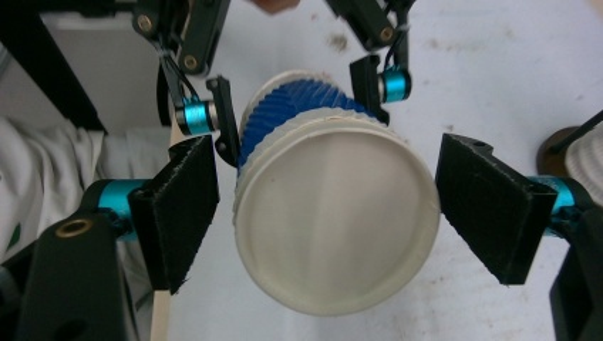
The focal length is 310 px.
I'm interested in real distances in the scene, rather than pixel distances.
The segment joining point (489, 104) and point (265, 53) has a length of 24.5 centimetres.
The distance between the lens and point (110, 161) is 36.7 centimetres.
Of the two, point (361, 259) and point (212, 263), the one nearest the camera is point (361, 259).
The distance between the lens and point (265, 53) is 34.5 centimetres.
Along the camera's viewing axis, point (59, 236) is 6.1 centimetres out.
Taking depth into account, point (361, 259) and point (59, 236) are 7.3 centimetres apart.
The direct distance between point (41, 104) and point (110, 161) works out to 97.8 centimetres.
